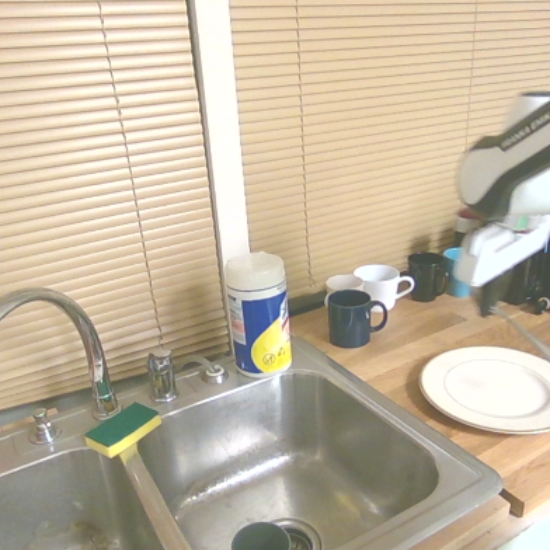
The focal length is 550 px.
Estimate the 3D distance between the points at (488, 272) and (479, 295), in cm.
7.5
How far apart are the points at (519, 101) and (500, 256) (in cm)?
21.5
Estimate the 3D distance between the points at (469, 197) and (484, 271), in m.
0.18
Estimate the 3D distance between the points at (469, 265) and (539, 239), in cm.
18.7
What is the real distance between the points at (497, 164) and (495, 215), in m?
0.07
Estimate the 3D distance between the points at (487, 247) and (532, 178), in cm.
19.4
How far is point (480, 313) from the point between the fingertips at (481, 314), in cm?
1.1
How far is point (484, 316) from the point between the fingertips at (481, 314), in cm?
1.4
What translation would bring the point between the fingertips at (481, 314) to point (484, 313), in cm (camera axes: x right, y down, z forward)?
-0.2, -0.3, -1.7
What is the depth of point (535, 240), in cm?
85.5
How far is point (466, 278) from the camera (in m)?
0.77
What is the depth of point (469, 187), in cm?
63.7
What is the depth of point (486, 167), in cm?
61.2
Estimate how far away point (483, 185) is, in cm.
62.0
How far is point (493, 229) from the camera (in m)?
0.77
